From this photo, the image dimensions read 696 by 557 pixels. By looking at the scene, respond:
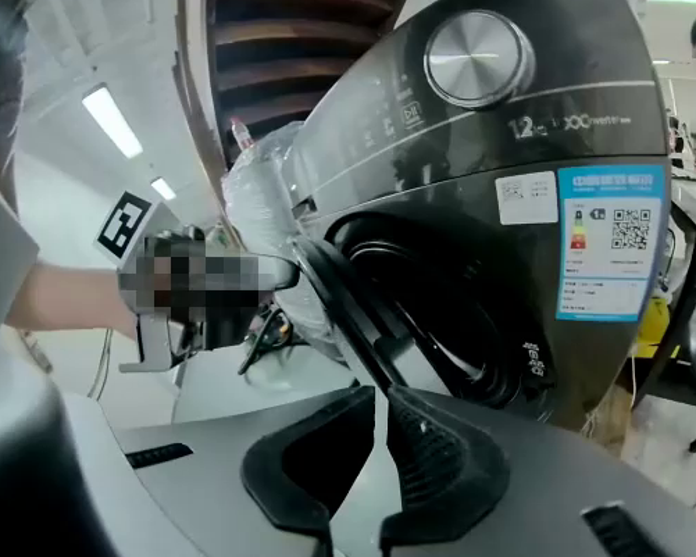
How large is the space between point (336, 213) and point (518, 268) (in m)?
0.237

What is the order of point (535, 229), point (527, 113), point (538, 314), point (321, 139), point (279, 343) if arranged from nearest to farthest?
point (527, 113), point (535, 229), point (538, 314), point (321, 139), point (279, 343)

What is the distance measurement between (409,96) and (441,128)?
0.038 metres

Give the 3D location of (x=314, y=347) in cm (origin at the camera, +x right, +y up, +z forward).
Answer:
(-21.6, -43.5, 129.2)

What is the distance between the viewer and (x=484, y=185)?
120 mm

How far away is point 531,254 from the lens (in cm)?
11.4

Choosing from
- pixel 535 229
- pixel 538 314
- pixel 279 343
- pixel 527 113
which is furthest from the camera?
pixel 279 343

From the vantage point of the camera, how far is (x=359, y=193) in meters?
0.234

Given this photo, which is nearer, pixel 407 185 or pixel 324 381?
pixel 407 185

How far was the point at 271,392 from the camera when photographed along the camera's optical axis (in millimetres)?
1104

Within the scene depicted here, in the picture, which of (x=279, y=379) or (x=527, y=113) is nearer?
(x=527, y=113)

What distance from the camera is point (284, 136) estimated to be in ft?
2.352

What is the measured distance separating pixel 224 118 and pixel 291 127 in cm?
77.0

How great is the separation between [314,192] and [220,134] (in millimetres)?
1364

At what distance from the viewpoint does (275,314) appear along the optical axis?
1.288 metres

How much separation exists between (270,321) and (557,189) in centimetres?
133.3

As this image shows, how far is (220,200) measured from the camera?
1418 mm

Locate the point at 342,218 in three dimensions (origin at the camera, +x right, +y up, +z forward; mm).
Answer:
(-9, 84, 290)

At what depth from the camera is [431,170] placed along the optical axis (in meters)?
0.148

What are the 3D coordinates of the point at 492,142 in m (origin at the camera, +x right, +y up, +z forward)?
(0.088, 0.089, 0.101)

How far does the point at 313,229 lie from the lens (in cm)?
39.9

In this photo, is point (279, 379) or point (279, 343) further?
point (279, 343)

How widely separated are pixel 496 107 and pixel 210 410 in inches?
68.43
